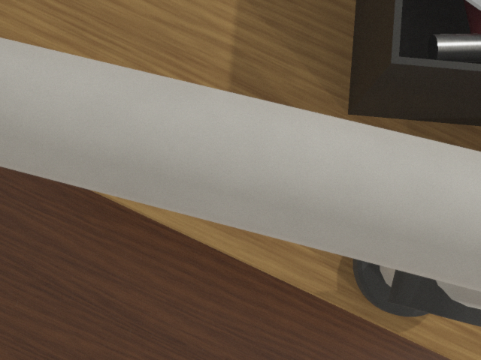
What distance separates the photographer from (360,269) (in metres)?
0.81

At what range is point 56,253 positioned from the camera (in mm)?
1564

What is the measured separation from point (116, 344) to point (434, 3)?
3.134 ft

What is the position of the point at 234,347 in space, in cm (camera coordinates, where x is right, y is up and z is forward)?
(-1.1, -32.3, 155.4)

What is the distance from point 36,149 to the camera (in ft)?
1.21

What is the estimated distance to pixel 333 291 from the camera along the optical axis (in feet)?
2.76

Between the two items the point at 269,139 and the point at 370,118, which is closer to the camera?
the point at 269,139

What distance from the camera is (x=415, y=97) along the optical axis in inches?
29.65

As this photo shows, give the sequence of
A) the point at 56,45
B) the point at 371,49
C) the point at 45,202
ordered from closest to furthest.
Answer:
the point at 371,49
the point at 56,45
the point at 45,202

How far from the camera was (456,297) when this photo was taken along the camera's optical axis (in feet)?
2.06

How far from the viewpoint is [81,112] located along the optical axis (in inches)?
14.27

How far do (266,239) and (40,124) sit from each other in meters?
0.50

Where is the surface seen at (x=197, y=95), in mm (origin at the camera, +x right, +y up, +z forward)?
(-20, 38, 367)

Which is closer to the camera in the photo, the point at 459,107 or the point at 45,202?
the point at 459,107

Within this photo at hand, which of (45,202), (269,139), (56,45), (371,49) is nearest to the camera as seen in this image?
(269,139)

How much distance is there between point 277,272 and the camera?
0.84 m

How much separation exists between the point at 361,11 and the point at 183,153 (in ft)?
1.72

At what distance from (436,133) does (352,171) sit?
0.54 meters

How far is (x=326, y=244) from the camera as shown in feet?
1.19

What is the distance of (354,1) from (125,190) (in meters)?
0.57

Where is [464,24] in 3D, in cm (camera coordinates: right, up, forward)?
(24.2, 16.8, 87.2)

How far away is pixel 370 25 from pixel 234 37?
16.8cm
